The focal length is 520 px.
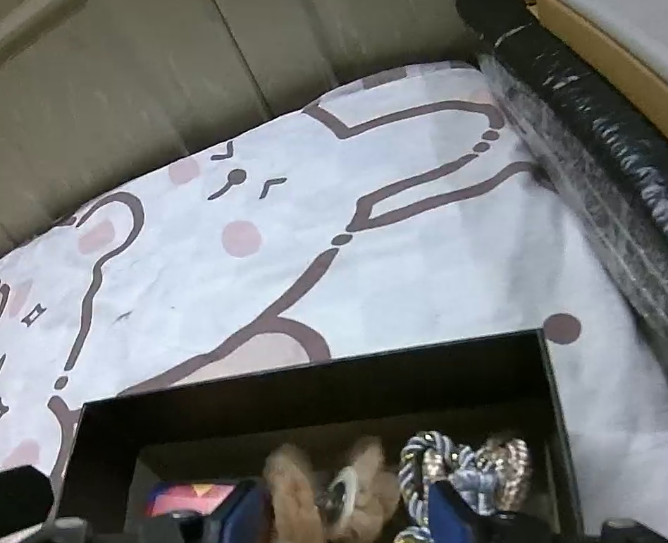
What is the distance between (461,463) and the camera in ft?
0.566

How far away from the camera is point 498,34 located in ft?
1.053

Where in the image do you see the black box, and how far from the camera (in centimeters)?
(318, 395), 20.2 centimeters

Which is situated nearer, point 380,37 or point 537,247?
point 537,247

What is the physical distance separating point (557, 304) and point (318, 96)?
0.322 metres

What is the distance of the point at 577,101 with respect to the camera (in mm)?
243

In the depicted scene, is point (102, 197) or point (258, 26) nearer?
point (258, 26)

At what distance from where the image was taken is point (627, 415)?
0.653 feet

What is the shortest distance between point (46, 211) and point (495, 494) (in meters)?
0.556

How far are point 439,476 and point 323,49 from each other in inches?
15.54

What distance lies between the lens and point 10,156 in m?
0.481

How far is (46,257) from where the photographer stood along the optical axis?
0.482 metres

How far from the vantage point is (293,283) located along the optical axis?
0.320 metres

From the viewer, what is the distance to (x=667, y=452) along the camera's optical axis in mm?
182

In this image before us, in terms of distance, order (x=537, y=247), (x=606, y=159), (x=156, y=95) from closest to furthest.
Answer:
(x=606, y=159) → (x=537, y=247) → (x=156, y=95)

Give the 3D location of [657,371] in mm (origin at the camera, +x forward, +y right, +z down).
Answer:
(209, 152, 42)

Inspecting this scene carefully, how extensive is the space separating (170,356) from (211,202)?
151mm

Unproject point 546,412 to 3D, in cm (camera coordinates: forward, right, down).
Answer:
(18.7, 8.3, 5.3)
